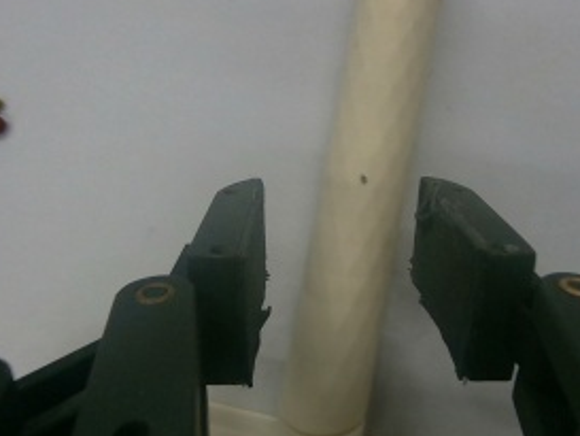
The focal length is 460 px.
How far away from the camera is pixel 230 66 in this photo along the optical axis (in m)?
0.148

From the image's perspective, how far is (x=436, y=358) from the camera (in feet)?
0.374

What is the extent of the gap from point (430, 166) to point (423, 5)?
0.140 feet

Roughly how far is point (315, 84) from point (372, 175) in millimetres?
45

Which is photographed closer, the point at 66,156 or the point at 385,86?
the point at 385,86

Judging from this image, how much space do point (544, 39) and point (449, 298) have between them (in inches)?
3.71

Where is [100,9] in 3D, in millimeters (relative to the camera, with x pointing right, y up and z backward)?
(-66, 73, -164)

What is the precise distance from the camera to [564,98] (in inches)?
4.93

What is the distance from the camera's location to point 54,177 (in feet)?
0.486

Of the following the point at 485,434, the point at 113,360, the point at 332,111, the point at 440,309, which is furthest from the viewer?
the point at 332,111

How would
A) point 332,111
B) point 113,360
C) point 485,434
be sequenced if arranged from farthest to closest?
point 332,111, point 485,434, point 113,360

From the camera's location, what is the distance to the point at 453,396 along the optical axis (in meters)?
0.111

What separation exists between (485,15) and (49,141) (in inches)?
5.59

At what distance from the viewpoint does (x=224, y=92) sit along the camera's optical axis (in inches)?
5.73

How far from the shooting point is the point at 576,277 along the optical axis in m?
0.072

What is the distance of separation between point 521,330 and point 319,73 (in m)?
0.098

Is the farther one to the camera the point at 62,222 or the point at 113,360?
the point at 62,222

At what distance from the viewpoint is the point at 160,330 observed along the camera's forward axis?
6.4cm

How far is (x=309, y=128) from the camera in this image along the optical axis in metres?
0.137

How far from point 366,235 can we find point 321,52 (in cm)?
6.6

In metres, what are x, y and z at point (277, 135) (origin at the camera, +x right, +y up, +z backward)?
(-0.004, 0.025, -0.138)

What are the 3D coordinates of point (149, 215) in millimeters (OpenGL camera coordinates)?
(-41, 1, -139)
